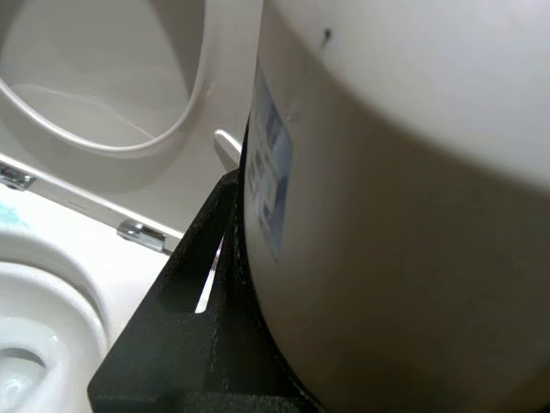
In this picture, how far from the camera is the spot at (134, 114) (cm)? About 45.2 cm.
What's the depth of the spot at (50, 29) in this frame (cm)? About 42.1 cm.
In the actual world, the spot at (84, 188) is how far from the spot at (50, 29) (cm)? About 16.3 cm.
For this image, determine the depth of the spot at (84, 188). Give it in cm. About 50.0 cm.
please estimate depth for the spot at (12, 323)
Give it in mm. About 582 mm.
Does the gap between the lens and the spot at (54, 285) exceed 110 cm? No.
